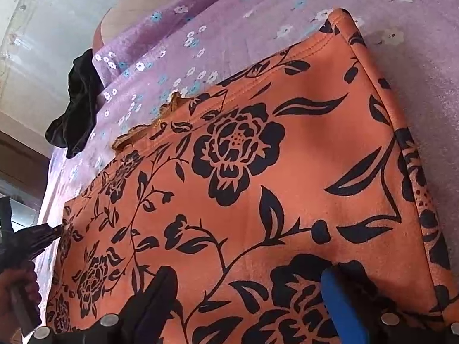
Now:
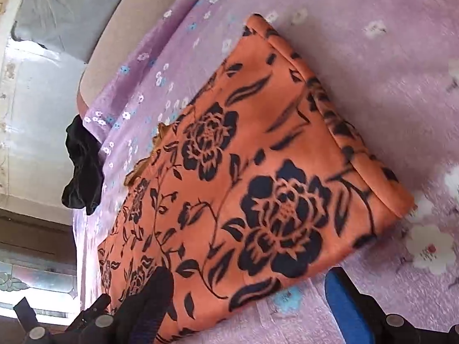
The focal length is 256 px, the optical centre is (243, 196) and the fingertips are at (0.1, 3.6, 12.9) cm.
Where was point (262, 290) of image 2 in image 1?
out of view
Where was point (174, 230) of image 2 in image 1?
[156, 242]
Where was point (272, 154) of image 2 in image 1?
[333, 231]
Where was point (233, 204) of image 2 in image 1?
[259, 264]
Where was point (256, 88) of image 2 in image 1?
[322, 108]
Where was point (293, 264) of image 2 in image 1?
out of view
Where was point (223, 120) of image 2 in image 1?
[261, 131]
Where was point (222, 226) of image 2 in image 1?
[231, 282]
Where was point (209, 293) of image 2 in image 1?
out of view
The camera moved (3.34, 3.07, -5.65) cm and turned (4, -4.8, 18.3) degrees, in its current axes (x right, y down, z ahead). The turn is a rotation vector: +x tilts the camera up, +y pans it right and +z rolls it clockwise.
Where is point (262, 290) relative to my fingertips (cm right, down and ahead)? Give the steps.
Same point in image 1: out of view, so can't triangulate
Estimated depth ~ 14.5 cm
Right of the camera ~ 1.1 cm
Down from the camera ~ 5.6 cm
Offset = (right, down, depth) - fingertips = (1.1, 5.6, 14.5) - (0.1, 3.6, 12.9) = (1.0, 2.0, 1.6) cm
Is that point where the fingertips would close? no
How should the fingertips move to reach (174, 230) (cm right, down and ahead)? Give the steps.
Same point in image 1: (156, 242)
Lens distortion: small
With the camera's turn undone = (156, 242) rotated by (-4, 4.8, -18.3) degrees = (199, 281)
Parallax in y = 281 - 230 = 51 px
Pixels from centre = 281 - 196 = 85 px
Depth = (focal length * move down - pixels from centre * move ahead) / parallax = (256 * 3.07 - 85 * (-5.65)) / 51 = (785.92 - (-480.25)) / 51 = 1266.17 / 51 = 24.8 cm
Right of the camera ~ -6.9 cm
Down from the camera ~ 3.4 cm
Offset = (right, down, depth) - fingertips = (-6.9, 3.4, 24.8) - (0.1, 3.6, 12.9) = (-7.0, -0.2, 11.9) cm
Is that point where the fingertips would close? no
